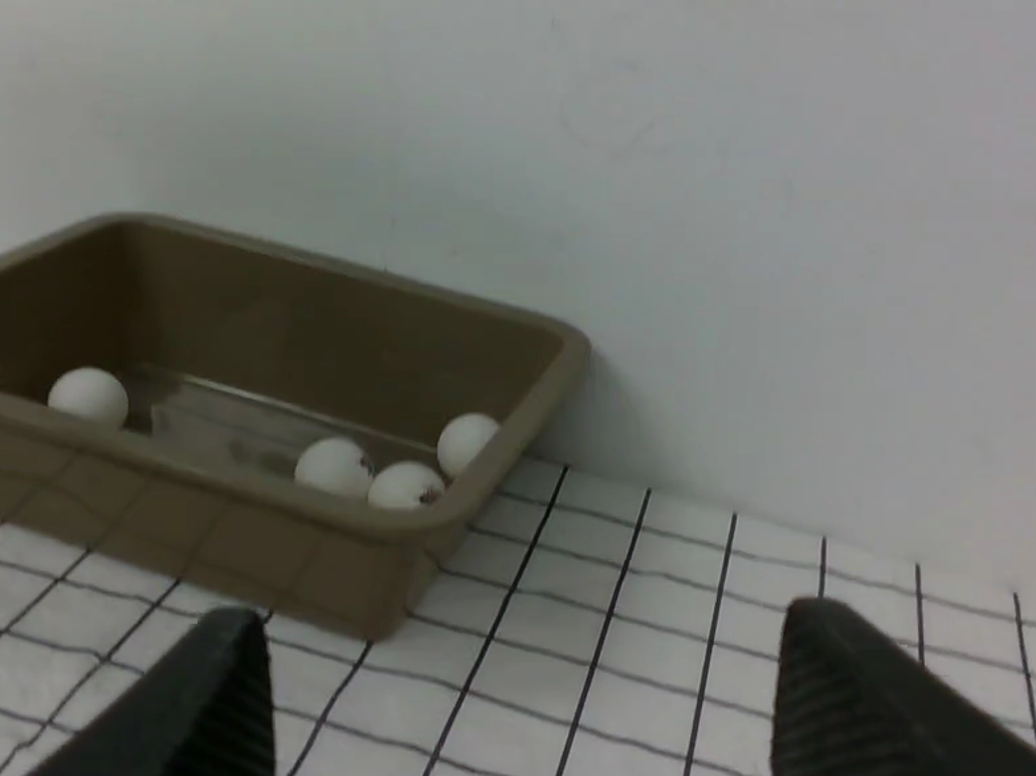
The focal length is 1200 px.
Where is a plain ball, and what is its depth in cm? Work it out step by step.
Location: (82, 387)
Edge pixels: (55, 382), (128, 406)
Apparent size = √((128 − 55)² + (406 − 382)²) = 77 px
True size ≈ 3.8 cm
Depth = focal length × true size ÷ apparent size = 1200 × 3.8 ÷ 77 = 59.2 cm
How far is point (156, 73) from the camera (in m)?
0.663
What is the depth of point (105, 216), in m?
0.693
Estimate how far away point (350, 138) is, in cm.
64.1
